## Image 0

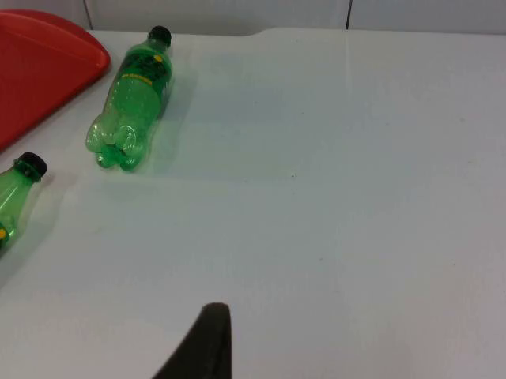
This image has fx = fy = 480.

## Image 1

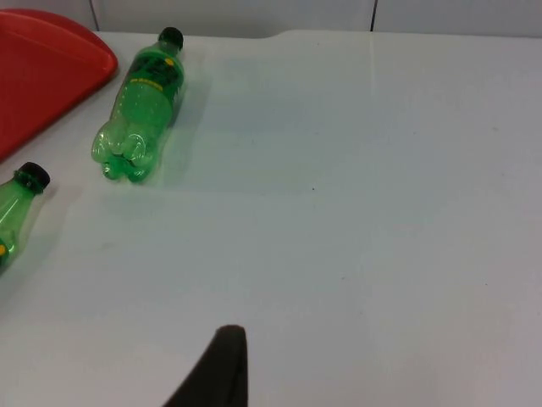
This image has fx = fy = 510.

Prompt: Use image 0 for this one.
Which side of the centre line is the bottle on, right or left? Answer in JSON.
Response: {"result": "left"}

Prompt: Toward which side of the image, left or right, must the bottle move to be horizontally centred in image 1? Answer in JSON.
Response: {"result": "right"}

